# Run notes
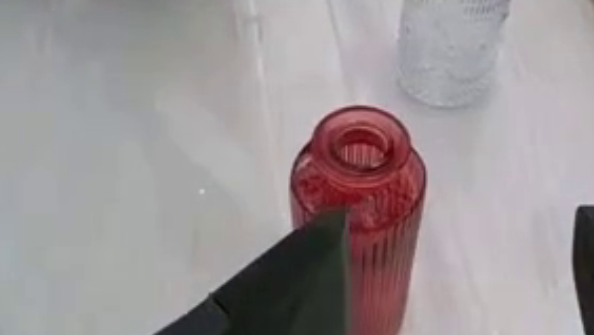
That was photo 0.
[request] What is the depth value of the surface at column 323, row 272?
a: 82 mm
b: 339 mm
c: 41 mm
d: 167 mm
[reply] a
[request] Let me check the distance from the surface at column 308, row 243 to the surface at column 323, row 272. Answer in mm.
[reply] 8 mm
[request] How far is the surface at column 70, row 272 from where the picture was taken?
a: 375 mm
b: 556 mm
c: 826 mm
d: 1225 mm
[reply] a
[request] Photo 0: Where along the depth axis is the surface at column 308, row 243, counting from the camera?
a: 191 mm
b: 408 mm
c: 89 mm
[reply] c
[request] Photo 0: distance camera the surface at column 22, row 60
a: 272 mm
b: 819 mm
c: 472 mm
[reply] c
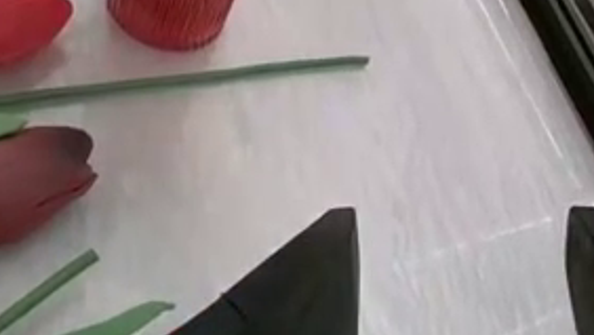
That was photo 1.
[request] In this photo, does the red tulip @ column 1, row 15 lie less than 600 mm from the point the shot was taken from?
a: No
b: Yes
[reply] b
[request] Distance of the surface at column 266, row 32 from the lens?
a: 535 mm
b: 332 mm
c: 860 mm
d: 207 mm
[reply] b
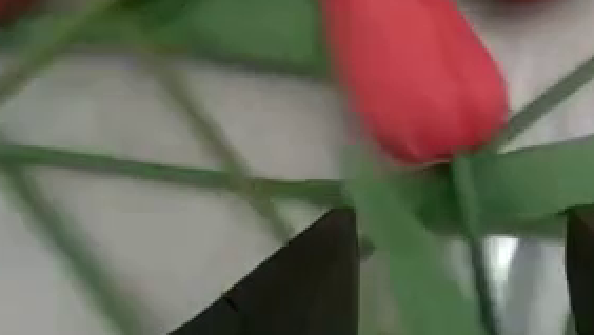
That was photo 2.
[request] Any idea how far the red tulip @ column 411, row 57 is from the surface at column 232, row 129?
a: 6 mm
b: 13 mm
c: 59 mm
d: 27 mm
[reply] c
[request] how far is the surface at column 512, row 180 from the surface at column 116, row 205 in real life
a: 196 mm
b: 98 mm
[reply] b
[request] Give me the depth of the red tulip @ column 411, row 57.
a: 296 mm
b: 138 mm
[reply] b
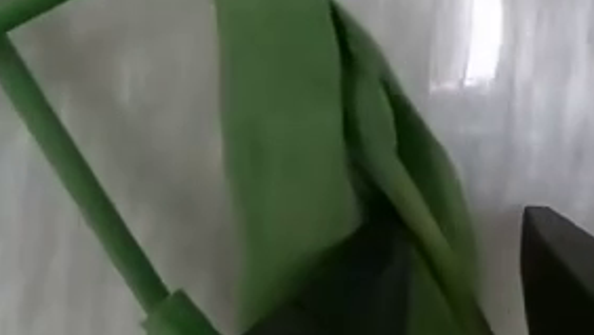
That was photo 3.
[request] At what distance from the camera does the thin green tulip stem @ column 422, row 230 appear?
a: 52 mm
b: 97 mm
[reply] b
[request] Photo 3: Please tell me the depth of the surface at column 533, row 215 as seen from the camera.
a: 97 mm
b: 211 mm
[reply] a
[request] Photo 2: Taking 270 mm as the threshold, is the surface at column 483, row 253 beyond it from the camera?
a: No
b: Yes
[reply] a
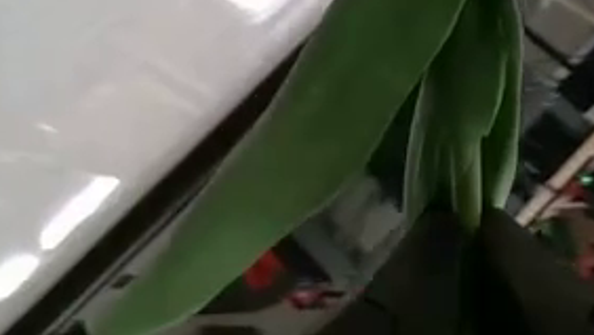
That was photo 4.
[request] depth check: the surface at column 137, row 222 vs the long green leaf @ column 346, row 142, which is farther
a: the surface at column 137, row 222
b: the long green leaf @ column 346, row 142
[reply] a
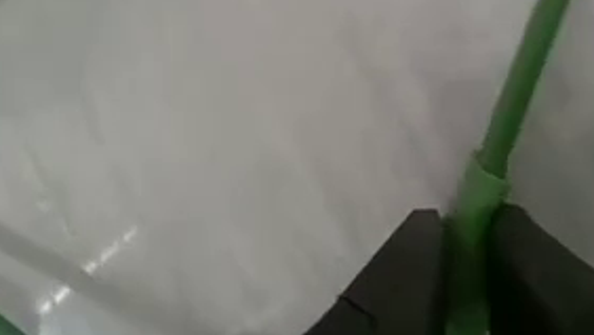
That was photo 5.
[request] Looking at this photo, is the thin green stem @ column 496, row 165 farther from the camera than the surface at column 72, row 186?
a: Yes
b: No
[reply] b
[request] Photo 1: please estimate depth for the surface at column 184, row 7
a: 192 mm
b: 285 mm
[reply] b
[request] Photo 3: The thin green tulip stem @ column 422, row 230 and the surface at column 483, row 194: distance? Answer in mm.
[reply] 23 mm
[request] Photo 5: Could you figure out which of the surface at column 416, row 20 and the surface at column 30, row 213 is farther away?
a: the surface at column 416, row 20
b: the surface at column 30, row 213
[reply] b
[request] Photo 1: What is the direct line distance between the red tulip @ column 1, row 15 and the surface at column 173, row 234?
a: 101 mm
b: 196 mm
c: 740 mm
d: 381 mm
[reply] a
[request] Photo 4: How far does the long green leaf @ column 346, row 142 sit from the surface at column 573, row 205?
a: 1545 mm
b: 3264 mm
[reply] b
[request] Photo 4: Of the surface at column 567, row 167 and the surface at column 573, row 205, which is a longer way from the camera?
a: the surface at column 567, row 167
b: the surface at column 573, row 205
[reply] b
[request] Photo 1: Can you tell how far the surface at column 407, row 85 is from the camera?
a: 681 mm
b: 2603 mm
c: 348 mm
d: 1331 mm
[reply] c
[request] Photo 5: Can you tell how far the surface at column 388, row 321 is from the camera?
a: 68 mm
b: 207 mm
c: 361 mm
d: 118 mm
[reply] a
